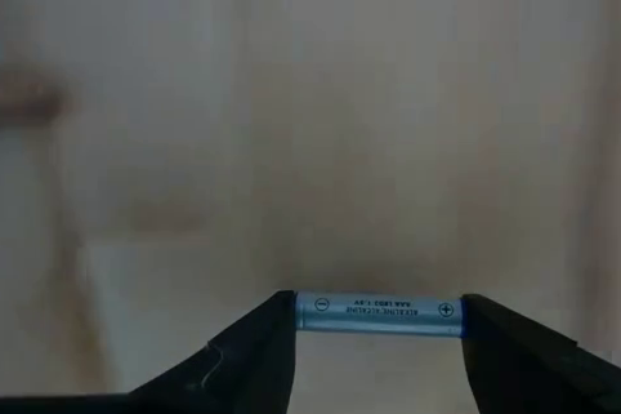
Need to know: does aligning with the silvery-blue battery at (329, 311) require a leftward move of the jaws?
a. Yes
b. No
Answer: a.
